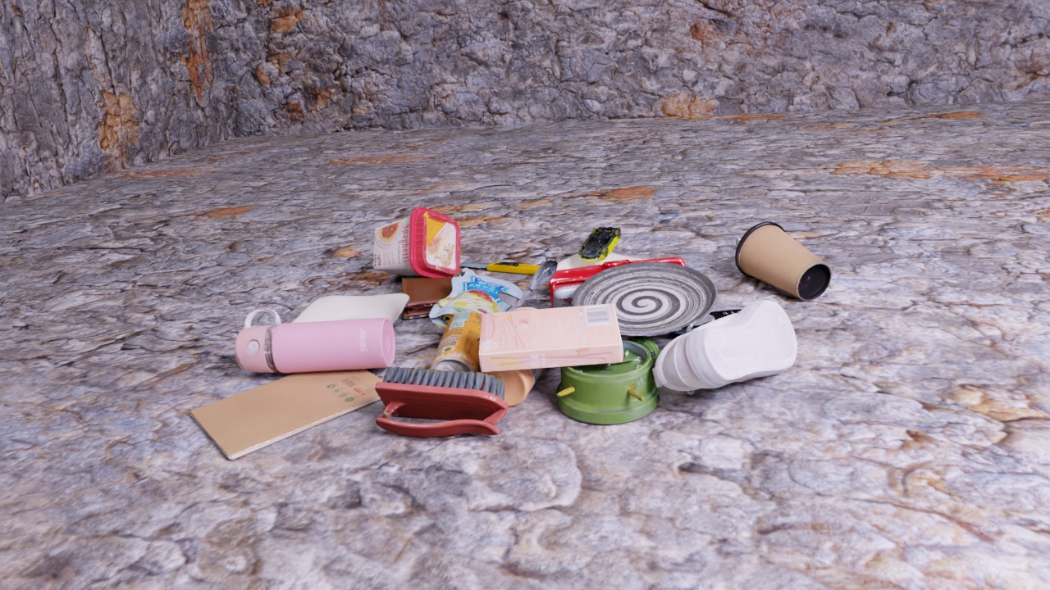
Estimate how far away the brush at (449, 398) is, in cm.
82.6
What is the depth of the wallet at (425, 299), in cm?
119.7
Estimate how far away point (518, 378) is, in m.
0.865
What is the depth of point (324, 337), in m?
0.946
